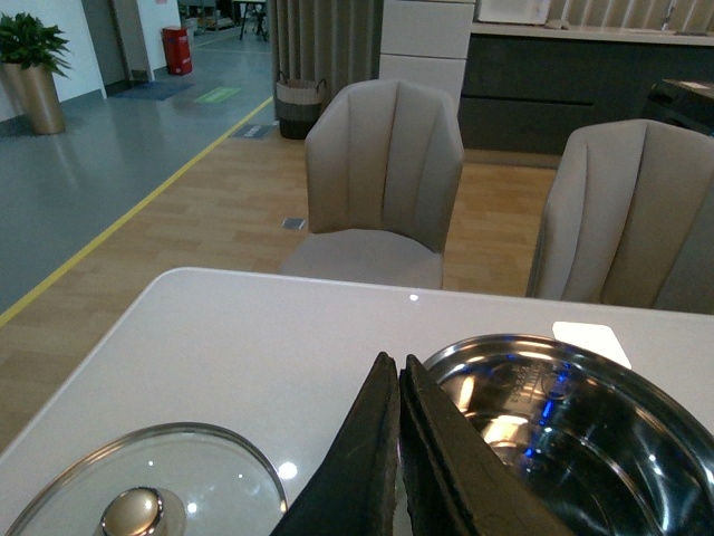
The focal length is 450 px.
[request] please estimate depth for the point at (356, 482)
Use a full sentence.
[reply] From the lens, the point at (356, 482) is about 2.5in away.
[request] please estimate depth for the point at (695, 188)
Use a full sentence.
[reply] From the lens, the point at (695, 188) is about 39.6in away.
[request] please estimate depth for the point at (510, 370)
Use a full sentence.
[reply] From the lens, the point at (510, 370) is about 15.6in away.
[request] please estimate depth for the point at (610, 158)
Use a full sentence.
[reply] From the lens, the point at (610, 158) is about 40.8in away.
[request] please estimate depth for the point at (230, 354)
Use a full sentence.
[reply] From the lens, the point at (230, 354) is about 23.4in away.
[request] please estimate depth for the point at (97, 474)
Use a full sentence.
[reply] From the lens, the point at (97, 474) is about 17.2in away.
